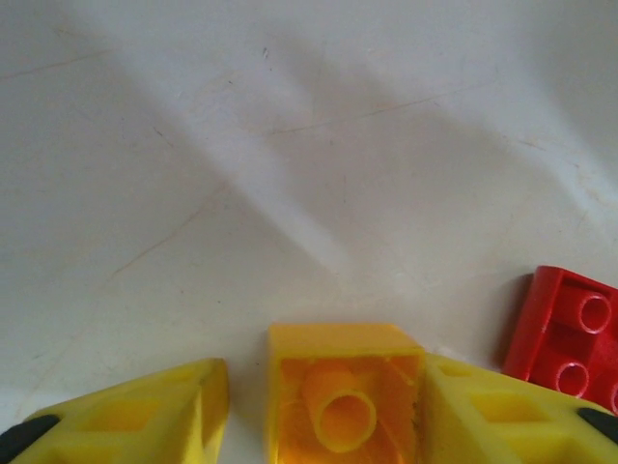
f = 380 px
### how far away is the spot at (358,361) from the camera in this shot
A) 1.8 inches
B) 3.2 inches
B) 3.2 inches

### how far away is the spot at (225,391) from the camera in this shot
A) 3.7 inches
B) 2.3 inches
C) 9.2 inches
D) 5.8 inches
A) 3.7 inches

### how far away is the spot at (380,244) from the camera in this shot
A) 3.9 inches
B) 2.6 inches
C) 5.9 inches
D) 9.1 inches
A) 3.9 inches

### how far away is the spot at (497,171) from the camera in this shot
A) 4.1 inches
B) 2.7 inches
A) 4.1 inches

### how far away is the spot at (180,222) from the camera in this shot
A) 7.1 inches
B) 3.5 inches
B) 3.5 inches

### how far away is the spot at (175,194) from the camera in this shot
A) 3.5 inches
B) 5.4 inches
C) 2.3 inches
A) 3.5 inches

